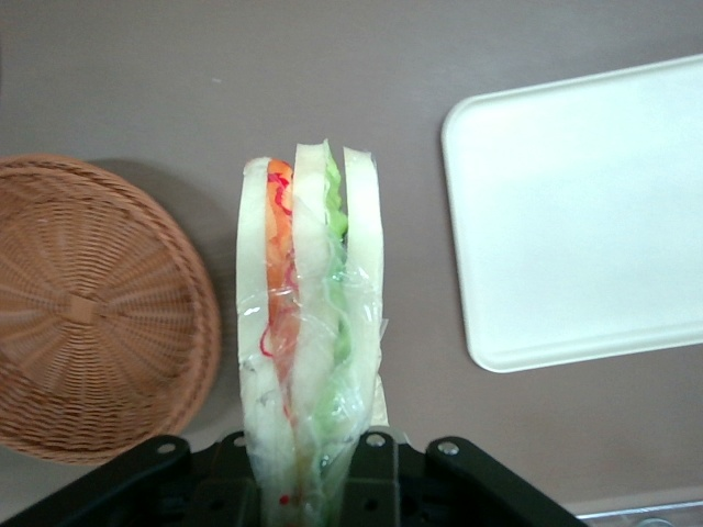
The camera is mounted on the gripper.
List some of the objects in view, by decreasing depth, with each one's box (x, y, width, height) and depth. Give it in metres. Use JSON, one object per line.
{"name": "brown wicker basket", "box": [0, 155, 221, 309], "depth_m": 0.423}
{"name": "white tray", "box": [443, 55, 260, 317], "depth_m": 0.396}

